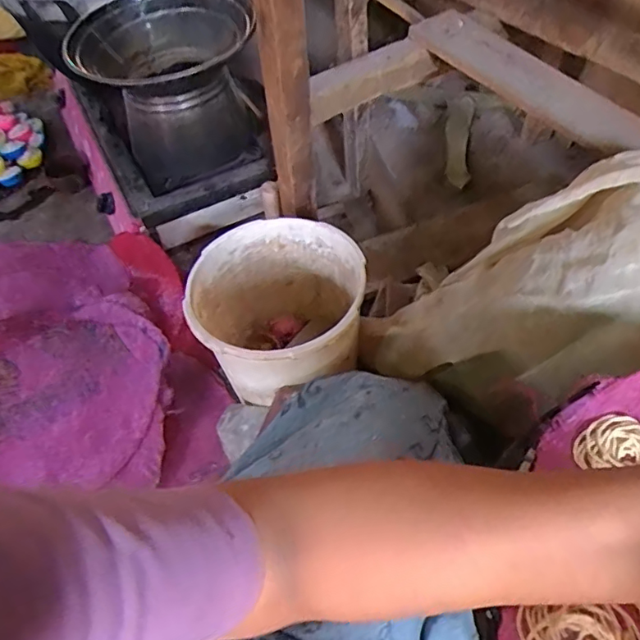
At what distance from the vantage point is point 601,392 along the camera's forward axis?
0.405 m

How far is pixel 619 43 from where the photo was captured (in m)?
0.747

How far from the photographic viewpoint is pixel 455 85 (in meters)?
1.433

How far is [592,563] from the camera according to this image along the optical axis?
0.787ft

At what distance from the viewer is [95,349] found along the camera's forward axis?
35.79 inches

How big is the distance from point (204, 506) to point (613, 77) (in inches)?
49.40

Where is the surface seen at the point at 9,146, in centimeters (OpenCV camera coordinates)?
(-70.9, -39.6, 122.4)

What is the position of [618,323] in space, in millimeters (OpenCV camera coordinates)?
(303, 4, 544)

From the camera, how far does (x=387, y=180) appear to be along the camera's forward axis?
1305mm

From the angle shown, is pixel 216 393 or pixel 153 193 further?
pixel 153 193

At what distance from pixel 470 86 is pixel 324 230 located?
92.0cm

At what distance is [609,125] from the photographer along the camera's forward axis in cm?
68.8

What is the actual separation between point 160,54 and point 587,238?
2.740 ft

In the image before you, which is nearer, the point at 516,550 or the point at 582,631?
the point at 516,550

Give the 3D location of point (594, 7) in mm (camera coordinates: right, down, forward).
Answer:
(559, -635, 1090)

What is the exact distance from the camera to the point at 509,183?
1170 millimetres

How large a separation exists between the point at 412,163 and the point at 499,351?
763 millimetres

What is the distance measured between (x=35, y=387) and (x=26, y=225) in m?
0.425

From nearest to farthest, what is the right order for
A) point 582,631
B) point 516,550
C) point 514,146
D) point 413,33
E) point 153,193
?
point 516,550, point 582,631, point 413,33, point 153,193, point 514,146

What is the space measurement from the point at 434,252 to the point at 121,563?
896 millimetres

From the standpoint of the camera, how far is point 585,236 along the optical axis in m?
0.566

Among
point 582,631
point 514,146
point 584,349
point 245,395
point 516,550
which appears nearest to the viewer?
point 516,550

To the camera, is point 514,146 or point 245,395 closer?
point 245,395
